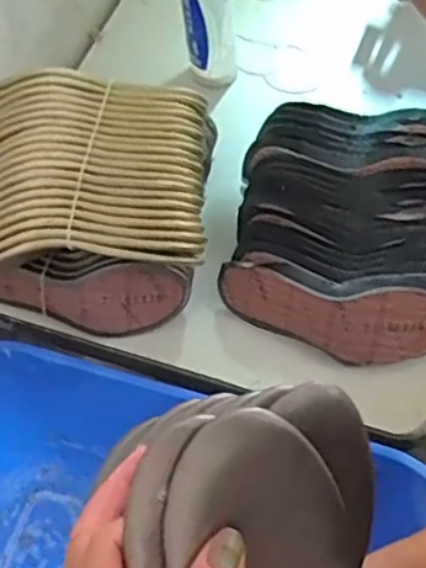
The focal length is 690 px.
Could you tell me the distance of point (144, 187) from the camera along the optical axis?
0.639m

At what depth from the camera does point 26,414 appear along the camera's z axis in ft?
2.489

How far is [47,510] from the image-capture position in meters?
0.787

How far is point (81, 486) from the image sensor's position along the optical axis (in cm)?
78.5

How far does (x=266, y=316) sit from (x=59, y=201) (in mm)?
217

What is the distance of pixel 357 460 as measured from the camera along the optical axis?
30.8 cm

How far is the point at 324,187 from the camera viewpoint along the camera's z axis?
695 mm

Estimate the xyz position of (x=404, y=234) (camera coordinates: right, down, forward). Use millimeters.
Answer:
(181, -45, 637)

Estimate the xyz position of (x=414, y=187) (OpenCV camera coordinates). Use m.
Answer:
(0.200, -0.093, 0.671)

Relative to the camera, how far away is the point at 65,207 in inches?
25.12

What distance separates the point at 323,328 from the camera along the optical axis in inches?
25.44

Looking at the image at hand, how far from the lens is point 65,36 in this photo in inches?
34.47

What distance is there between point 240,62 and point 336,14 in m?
0.164

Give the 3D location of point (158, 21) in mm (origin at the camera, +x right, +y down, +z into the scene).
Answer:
(-66, -337, 949)

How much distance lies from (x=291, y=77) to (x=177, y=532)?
701 millimetres

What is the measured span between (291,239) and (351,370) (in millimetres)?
140
